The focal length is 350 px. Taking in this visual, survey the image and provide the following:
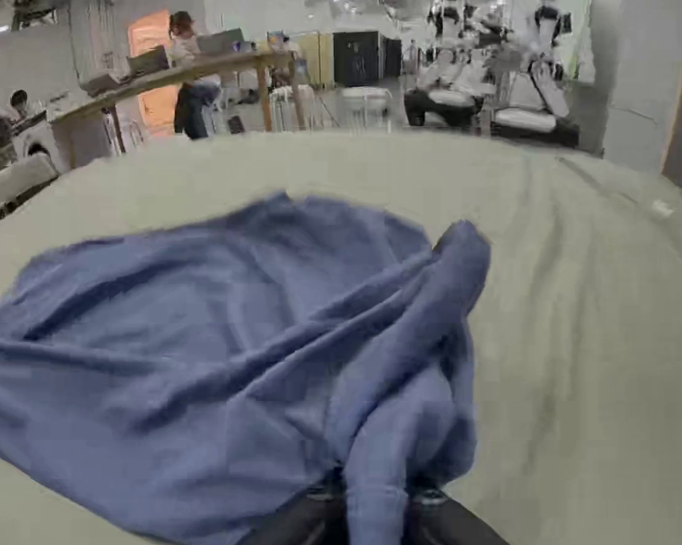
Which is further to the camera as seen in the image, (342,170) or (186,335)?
(342,170)

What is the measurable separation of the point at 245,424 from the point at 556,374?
21.2 cm

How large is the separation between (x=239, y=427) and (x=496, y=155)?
0.713m

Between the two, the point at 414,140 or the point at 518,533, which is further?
the point at 414,140

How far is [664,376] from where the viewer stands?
7.46 inches

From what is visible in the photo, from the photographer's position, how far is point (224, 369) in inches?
7.94

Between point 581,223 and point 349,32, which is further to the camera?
point 349,32

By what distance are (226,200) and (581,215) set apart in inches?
20.85

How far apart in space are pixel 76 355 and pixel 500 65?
3749 mm

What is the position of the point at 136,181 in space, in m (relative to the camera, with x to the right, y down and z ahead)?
(-0.472, -0.222, 0.713)

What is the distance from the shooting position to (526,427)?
0.180 meters

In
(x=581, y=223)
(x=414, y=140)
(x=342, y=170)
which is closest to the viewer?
(x=581, y=223)

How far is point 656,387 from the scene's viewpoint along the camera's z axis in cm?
18.3

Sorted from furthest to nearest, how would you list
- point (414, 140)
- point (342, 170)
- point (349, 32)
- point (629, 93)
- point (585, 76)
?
1. point (349, 32)
2. point (585, 76)
3. point (629, 93)
4. point (414, 140)
5. point (342, 170)

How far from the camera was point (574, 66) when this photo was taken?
227.1 centimetres

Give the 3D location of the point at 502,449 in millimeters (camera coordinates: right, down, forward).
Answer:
(94, 103, 171)

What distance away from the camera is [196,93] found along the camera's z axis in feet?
7.424

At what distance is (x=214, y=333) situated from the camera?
24.2 cm

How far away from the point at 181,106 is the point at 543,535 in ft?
9.424

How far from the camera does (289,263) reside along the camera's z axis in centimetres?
30.7

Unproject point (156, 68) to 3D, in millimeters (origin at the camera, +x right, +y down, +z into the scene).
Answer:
(-1172, -1303, 1784)

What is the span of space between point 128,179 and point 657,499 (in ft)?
3.325

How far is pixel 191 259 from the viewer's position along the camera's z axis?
332 mm
